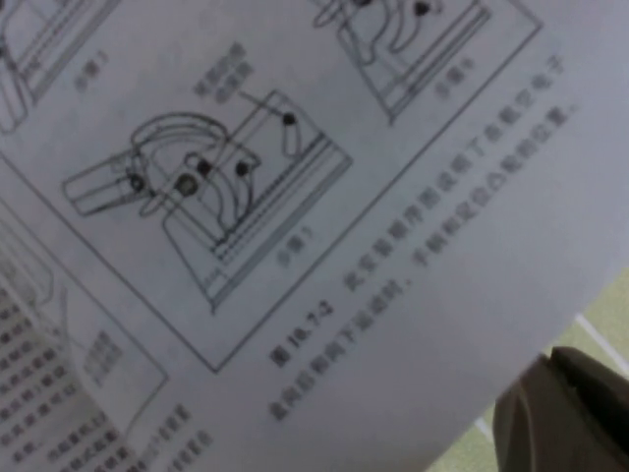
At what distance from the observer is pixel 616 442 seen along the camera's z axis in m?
0.082

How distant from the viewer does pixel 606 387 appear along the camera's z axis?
0.306 feet

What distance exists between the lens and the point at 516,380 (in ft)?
0.327

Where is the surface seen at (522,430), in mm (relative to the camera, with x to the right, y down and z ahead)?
(34, 30, 95)

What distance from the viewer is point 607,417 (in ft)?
0.285

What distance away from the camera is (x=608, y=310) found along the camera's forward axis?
0.195 meters

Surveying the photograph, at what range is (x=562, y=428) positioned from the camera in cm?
8.2

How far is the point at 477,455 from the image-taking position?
0.176m

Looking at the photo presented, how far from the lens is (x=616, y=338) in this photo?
19.1 cm

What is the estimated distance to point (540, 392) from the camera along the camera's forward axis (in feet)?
0.302

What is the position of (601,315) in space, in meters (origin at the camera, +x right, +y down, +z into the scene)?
(0.094, 0.023, 0.194)
